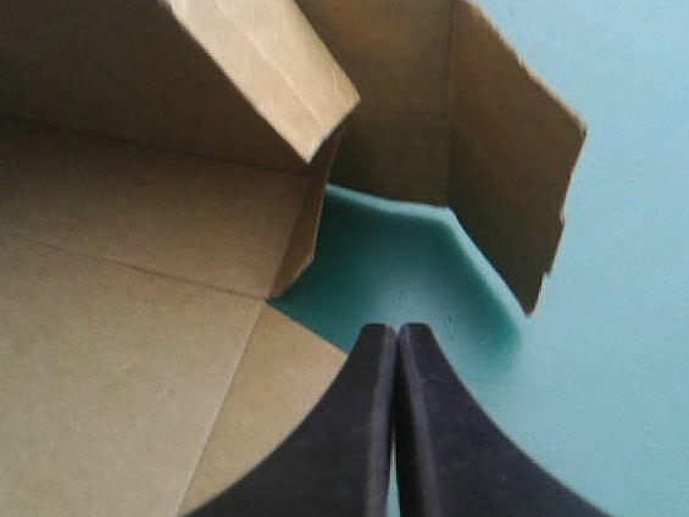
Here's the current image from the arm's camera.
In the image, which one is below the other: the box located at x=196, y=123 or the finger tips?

the finger tips

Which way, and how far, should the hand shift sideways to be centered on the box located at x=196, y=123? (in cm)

left by 13.1

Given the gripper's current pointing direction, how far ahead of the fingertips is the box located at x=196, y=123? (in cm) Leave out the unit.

29.7

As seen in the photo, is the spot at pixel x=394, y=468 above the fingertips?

no

